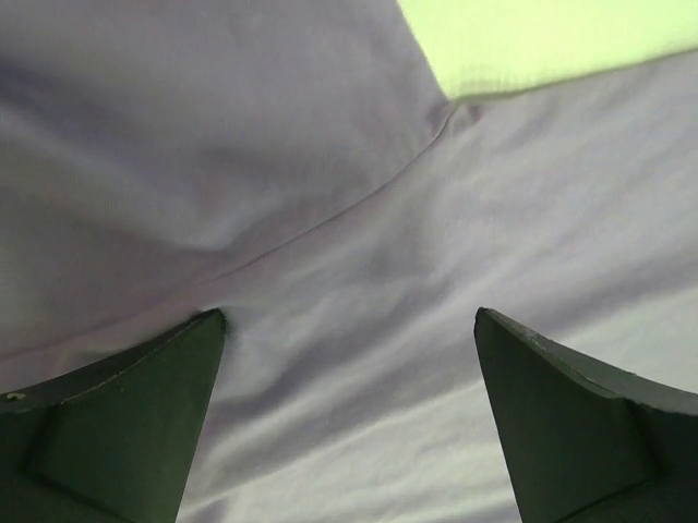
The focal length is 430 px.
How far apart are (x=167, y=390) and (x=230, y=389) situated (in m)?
0.052

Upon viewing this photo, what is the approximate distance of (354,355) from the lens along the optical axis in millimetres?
165

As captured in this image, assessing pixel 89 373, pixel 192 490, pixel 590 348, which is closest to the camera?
pixel 89 373

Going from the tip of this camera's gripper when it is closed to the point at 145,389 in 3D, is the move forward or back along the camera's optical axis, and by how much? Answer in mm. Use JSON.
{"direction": "back", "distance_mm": 54}

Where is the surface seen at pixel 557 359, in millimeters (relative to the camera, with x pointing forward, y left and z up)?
(96, -47, -22)

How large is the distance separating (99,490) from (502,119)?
14.8 centimetres

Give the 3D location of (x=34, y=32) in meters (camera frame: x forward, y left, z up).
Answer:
(0.098, 0.070, 0.052)

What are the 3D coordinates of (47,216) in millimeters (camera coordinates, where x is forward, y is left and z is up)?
(117, 81, 12)

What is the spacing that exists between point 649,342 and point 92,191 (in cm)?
25.5

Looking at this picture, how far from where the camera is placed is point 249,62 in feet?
0.371

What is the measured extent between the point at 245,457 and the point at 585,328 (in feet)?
0.528

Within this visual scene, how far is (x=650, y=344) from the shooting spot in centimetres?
22.0

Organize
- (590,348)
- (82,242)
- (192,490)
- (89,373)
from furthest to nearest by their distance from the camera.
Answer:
(590,348) → (192,490) → (82,242) → (89,373)

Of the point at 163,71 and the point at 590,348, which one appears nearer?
the point at 163,71

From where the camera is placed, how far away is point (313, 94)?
121 mm

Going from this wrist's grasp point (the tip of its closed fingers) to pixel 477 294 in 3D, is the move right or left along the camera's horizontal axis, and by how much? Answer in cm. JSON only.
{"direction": "right", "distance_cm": 5.5}

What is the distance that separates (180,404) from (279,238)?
0.056 metres

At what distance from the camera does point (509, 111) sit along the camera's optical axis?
5.70 inches

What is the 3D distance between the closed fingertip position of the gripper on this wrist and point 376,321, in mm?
19

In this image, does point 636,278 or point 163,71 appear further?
point 636,278

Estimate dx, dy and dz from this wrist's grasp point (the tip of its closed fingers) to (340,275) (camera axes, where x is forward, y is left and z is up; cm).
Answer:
(0.1, 0.0, 1.3)

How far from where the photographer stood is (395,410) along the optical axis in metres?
0.187

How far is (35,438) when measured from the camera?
0.207ft

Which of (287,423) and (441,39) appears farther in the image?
(287,423)

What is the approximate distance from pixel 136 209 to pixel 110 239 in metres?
0.012

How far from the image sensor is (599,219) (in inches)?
6.91

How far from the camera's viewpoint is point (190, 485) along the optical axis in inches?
6.39
